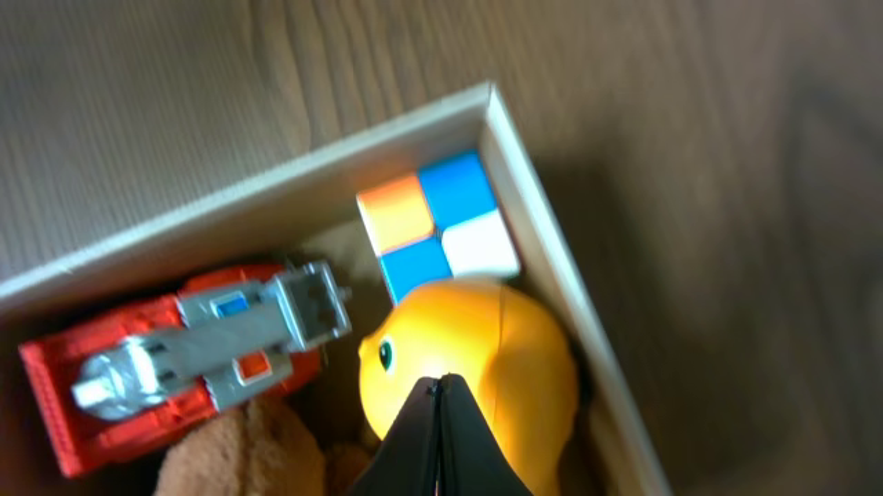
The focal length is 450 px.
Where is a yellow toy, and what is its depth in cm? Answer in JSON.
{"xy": [467, 329], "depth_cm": 13.1}
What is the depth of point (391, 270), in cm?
16.6
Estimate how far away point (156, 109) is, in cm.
22.9
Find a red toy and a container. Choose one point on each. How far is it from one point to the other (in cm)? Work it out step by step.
Red toy: pixel (112, 420), depth ≈ 13.5 cm
Container: pixel (280, 207), depth ≈ 15.1 cm
Offset across the image ≈ 8.1 cm
Depth offset = 15.1 - 13.5 = 1.6 cm
Distance = √(offset across the image² + depth offset²) = √(8.1² + 1.6²) = 8.3 cm
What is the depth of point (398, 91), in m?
0.226
